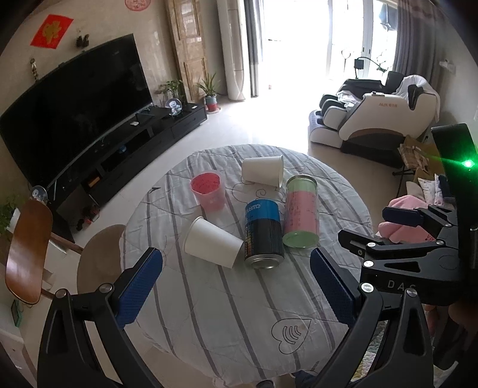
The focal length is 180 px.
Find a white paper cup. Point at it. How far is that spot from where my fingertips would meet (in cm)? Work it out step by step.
Where the fingertips would meet: at (234, 244), depth ≈ 13.1 cm
White paper cup: at (206, 241), depth ≈ 28.3 cm
Ahead = object depth - fingertip depth = 28.3 - 13.1 = 15.2 cm
Right of the fingertips ≈ -4.4 cm
Down from the fingertips ≈ 3.7 cm
Total distance = √(ahead² + right² + down²) = √(15.2² + (-4.4)² + 3.7²) = 16.3 cm
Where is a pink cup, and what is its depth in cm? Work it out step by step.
Location: (209, 195)
Edge pixels: (201, 173), (221, 209)
Apparent size = √((221 - 201)² + (209 - 173)²) = 41 px
True size ≈ 8.4 cm
Distance from the camera = focal length · true size / apparent size = 180 · 8.4 / 41 = 36.9 cm
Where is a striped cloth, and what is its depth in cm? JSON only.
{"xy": [241, 323], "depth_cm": 24.1}
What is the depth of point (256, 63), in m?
2.169
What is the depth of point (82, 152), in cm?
116.3
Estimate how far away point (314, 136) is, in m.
1.615
